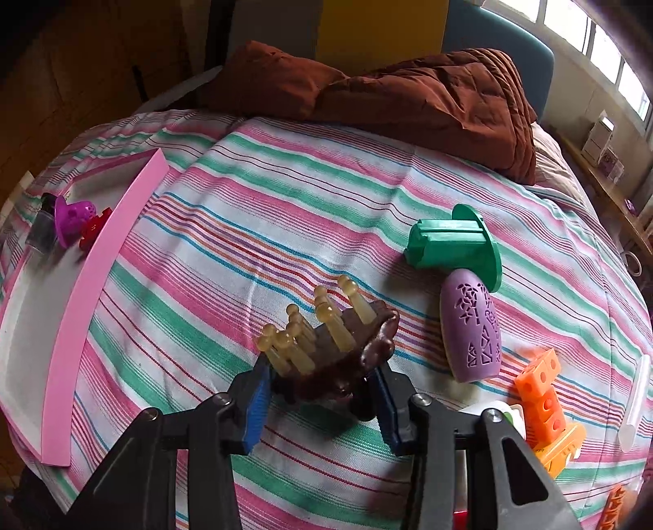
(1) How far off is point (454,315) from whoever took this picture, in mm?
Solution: about 130 millimetres
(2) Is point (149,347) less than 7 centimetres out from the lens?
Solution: nope
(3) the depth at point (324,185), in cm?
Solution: about 20.5 centimetres
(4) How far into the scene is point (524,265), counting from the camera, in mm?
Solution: about 175 millimetres
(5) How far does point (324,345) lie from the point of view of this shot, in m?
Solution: about 0.091 metres
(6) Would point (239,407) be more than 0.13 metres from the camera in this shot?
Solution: nope
